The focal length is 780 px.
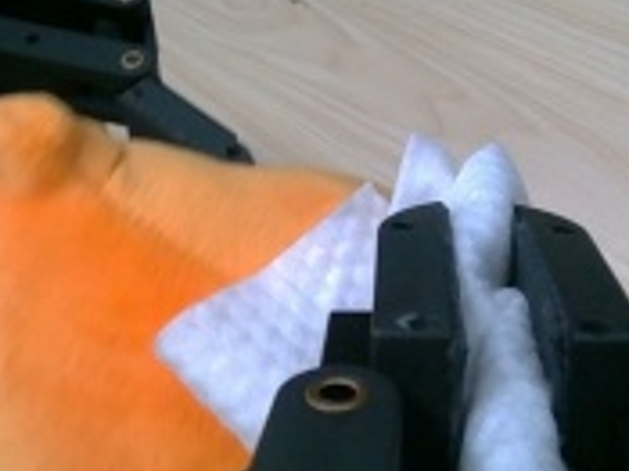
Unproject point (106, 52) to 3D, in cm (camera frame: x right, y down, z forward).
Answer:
(-4.7, -4.2, 18.2)

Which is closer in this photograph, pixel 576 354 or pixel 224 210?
pixel 576 354

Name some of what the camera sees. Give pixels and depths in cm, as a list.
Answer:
- white wipe [483,221]: 11.8 cm

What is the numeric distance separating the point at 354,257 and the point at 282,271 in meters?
0.01

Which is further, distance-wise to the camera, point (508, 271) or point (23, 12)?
point (23, 12)

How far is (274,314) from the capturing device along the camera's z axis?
0.11 meters

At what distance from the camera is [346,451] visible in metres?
0.06

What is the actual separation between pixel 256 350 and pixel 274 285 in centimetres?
1.6

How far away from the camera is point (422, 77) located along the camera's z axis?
330 millimetres

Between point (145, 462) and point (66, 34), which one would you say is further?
point (66, 34)

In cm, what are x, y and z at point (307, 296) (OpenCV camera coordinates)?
(-0.1, 0.9, 11.6)

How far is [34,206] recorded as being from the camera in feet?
0.43

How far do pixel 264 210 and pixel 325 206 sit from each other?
0.036 feet

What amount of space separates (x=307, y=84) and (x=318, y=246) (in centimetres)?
24.0

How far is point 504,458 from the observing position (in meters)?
0.08

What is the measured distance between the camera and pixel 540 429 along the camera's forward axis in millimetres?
79

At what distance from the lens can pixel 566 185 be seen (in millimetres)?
261

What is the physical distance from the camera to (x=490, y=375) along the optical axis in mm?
86
